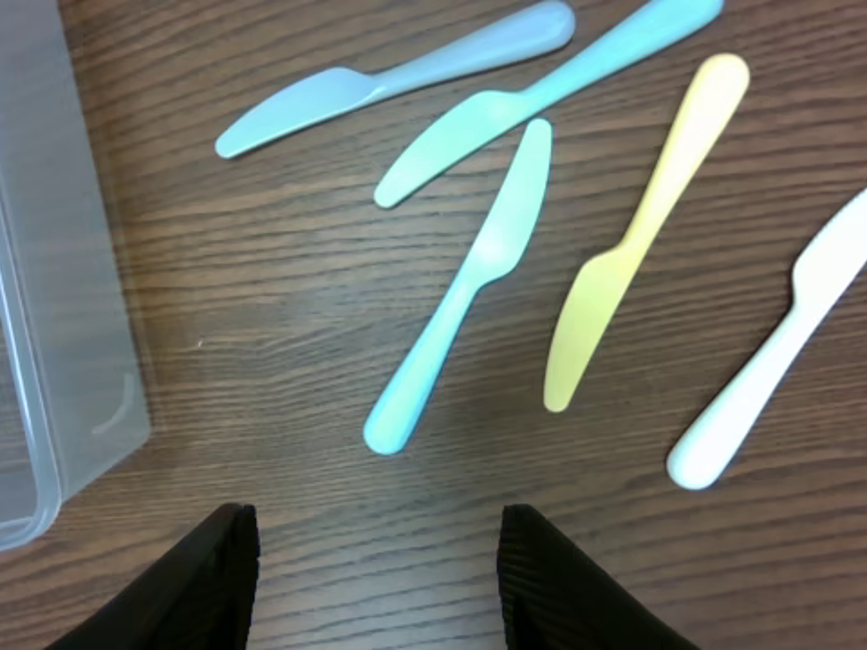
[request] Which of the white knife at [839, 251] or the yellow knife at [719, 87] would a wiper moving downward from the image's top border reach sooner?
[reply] the yellow knife
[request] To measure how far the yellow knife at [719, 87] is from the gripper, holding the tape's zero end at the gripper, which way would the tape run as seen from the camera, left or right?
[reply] right
